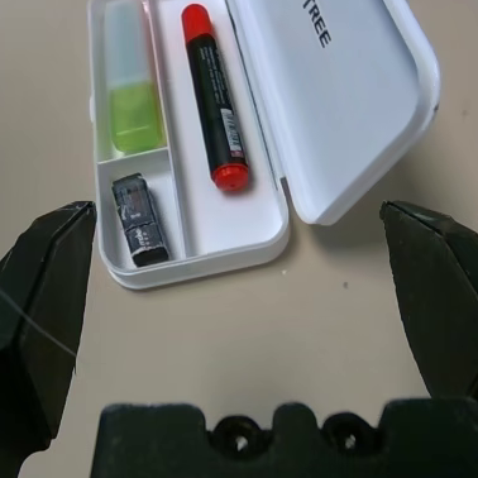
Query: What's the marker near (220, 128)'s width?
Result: It's about 1.7cm across.
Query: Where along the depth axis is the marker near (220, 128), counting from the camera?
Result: Roughly 24.1cm.
